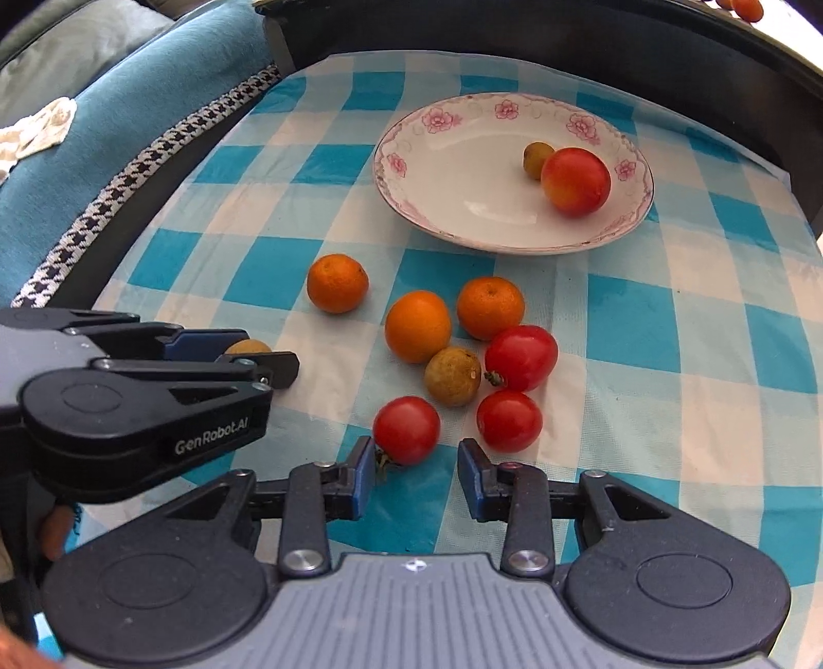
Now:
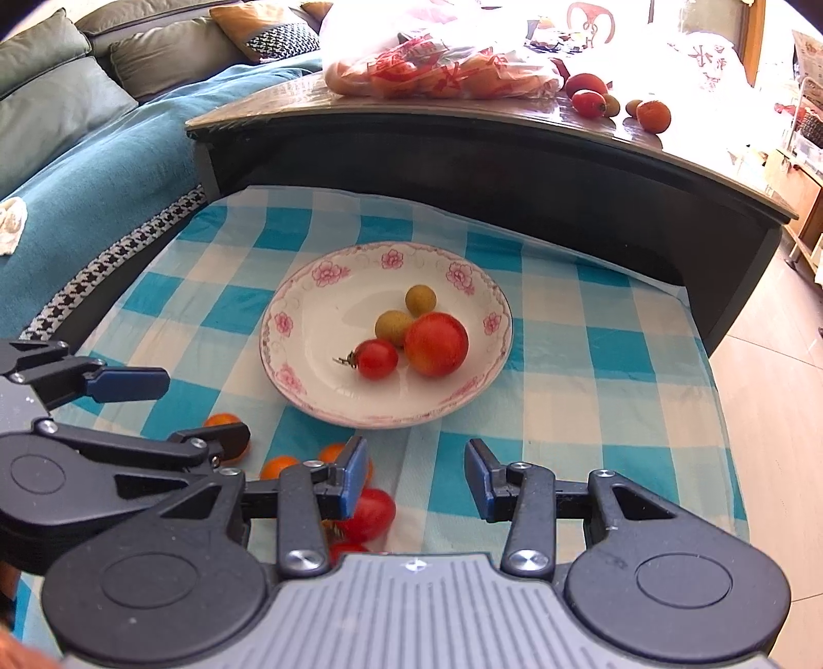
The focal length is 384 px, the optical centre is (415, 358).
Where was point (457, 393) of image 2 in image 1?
[605, 230]
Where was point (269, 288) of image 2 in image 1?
[367, 143]
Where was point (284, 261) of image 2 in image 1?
[380, 119]
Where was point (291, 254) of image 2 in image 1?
[387, 113]
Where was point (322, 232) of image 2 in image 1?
[418, 92]
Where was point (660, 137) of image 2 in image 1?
[755, 26]
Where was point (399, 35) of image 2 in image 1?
out of view
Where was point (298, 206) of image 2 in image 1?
[388, 69]
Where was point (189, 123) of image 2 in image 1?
[257, 1]
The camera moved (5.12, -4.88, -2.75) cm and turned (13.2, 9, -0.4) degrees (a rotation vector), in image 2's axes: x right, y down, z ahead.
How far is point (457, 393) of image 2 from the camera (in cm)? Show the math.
In image 1: (605, 230)
Lens distortion: too large to triangulate
Estimated depth ≈ 24.5 cm
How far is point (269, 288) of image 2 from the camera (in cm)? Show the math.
In image 1: (367, 143)
Lens distortion: too large to triangulate
Estimated depth ≈ 34.5 cm
